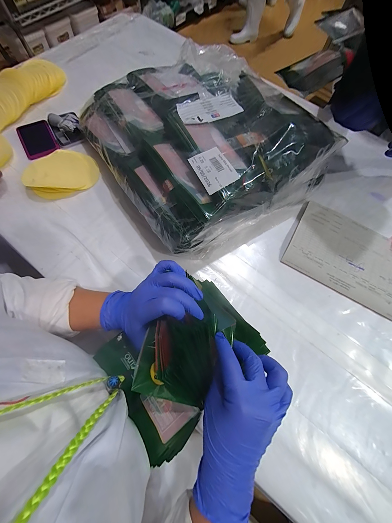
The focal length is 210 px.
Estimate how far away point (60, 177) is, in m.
0.42
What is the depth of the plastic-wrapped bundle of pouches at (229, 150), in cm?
39.7
